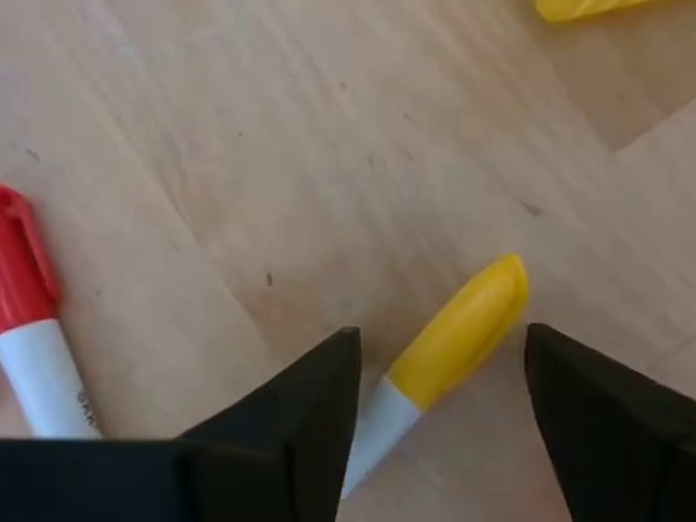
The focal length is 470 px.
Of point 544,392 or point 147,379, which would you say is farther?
point 147,379

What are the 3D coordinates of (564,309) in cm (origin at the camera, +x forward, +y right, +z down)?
(10.8, 5.2, 1.2)

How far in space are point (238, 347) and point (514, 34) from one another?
0.102 metres

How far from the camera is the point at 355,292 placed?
0.114 meters

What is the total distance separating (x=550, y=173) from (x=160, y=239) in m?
0.097

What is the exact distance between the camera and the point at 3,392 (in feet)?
0.408

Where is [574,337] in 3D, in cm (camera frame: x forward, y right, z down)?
(10.8, 5.5, 1.8)

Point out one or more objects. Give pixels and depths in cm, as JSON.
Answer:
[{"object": "red-capped marker", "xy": [12, 302], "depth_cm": 11.4}, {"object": "yellow-capped marker", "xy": [453, 341], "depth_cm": 10.4}]

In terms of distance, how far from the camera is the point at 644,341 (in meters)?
0.106

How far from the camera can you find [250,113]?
0.385 feet

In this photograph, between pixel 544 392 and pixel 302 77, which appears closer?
pixel 544 392

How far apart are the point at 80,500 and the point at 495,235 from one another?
0.313 ft

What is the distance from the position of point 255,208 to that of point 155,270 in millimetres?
29

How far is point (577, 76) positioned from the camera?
0.108 metres

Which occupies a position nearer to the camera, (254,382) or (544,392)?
(544,392)

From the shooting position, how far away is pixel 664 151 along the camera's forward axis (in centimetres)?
10.5

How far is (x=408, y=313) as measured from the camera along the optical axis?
113mm

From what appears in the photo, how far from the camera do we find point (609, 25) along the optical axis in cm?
10.7
